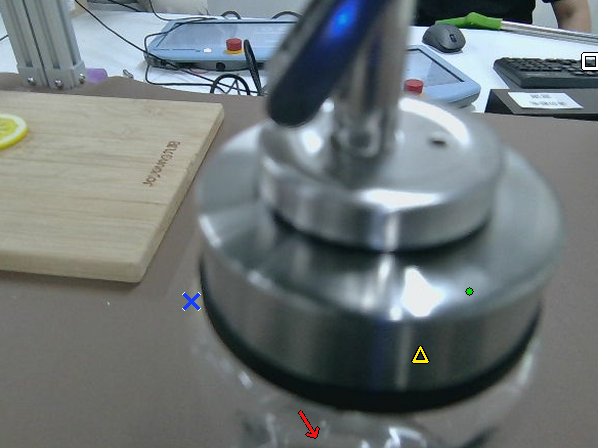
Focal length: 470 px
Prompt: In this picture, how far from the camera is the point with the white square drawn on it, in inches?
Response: The point with the white square drawn on it is at a depth of 34.2 in.

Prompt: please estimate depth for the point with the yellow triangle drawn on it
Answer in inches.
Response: The camera is separated from the point with the yellow triangle drawn on it by 5.3 in.

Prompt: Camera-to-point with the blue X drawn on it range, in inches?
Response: From the lens, the point with the blue X drawn on it is about 11.5 in away.

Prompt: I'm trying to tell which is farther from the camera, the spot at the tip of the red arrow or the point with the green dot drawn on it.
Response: When the spot at the tip of the red arrow and the point with the green dot drawn on it are compared by camera distance, the farther is the spot at the tip of the red arrow.

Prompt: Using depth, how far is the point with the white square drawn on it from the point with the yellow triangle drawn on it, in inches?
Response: The distance from the point with the white square drawn on it to the point with the yellow triangle drawn on it is 37.4 in.

